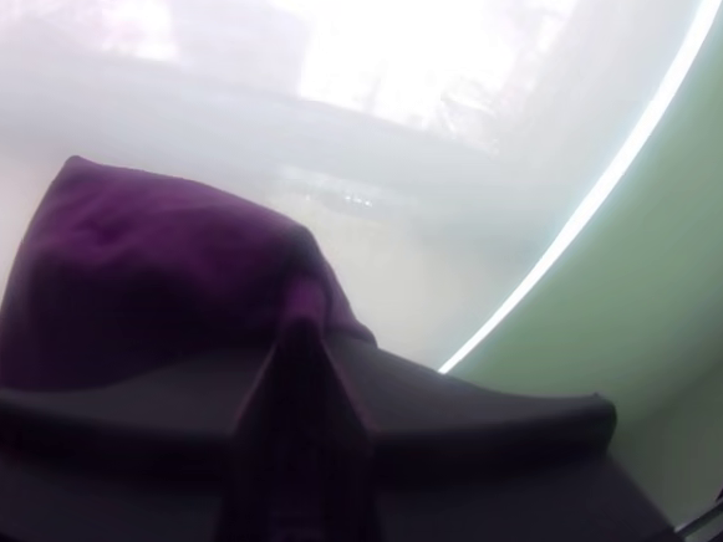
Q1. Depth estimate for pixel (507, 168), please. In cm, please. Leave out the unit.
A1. 40.8

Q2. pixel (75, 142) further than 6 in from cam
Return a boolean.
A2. true

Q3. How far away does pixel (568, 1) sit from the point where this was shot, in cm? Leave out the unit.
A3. 28.2

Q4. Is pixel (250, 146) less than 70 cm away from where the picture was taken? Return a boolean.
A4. true

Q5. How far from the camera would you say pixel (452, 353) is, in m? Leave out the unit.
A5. 0.653

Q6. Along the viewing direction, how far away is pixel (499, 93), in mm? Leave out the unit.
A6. 348

